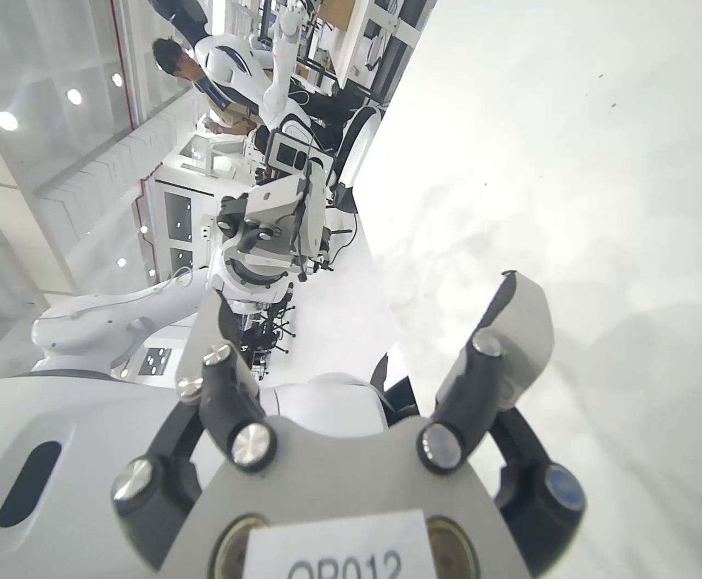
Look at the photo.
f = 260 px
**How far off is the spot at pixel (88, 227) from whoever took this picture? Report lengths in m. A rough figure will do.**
3.54 m.

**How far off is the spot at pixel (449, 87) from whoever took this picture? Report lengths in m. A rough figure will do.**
0.31 m.

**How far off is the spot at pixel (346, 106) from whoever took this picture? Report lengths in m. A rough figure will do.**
1.98 m.

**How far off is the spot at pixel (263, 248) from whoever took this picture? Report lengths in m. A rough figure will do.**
0.19 m.

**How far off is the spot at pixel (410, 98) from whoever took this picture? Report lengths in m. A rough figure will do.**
0.39 m.

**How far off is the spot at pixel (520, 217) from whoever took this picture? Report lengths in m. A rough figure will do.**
0.20 m.

